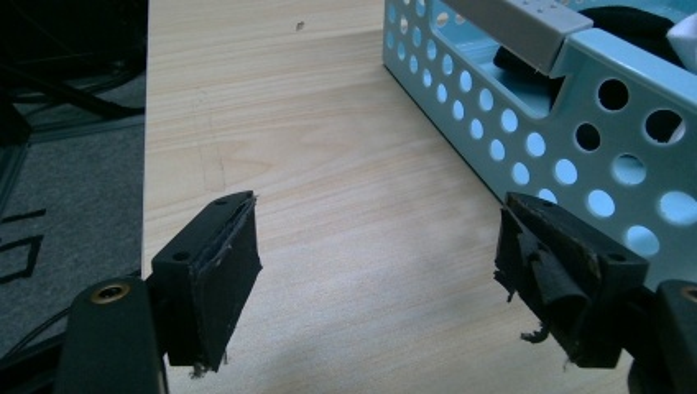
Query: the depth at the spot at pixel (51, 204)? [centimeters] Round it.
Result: Around 103 cm
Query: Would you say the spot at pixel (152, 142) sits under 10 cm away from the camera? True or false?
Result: False
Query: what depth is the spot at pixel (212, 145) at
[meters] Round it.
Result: Around 0.19 m
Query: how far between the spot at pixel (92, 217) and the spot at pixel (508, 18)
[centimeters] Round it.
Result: Around 118 cm
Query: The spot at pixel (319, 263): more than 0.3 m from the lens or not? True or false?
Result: False
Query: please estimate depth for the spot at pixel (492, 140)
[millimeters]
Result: Around 157 mm
